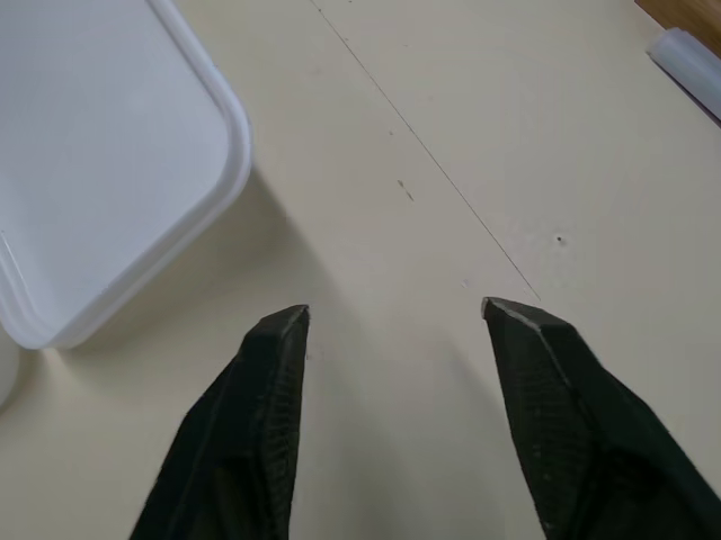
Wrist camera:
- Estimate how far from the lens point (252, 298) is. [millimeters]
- 152 mm
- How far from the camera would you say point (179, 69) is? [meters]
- 0.123 m
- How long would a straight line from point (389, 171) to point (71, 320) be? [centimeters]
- 13.1 cm
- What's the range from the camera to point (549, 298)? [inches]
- 7.2 in
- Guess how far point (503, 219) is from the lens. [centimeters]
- 19.5 cm
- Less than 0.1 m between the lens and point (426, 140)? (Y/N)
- N
